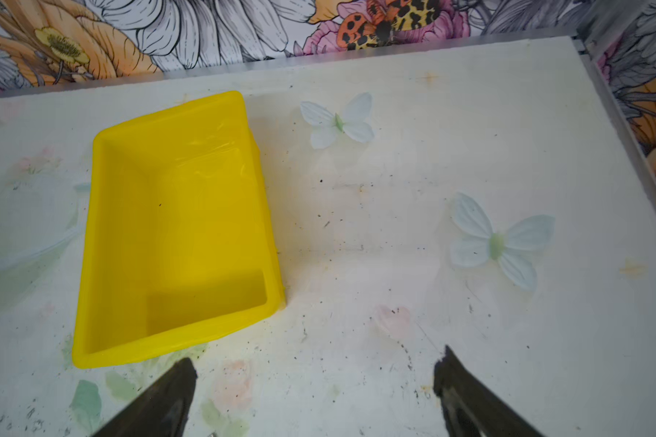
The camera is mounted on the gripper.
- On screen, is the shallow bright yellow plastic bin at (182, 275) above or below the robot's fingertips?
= above
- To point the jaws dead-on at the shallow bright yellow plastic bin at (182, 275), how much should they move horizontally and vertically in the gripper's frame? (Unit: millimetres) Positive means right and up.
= -156, -89
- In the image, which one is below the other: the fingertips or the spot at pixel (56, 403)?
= the spot at pixel (56, 403)
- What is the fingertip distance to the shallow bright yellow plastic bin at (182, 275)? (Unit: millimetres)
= 252
